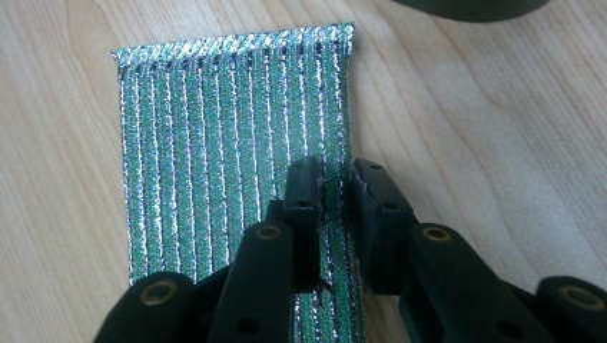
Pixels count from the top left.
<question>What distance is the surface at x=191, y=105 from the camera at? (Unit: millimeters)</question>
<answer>115mm</answer>
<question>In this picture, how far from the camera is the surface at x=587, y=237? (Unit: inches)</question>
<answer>4.1in</answer>
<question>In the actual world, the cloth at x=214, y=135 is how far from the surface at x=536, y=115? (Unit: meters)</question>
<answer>0.114m</answer>
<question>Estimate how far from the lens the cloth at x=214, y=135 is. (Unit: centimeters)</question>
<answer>11.3cm</answer>
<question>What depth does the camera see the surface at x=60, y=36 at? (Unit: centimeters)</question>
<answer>14.8cm</answer>
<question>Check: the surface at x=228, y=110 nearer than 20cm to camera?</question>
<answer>yes</answer>
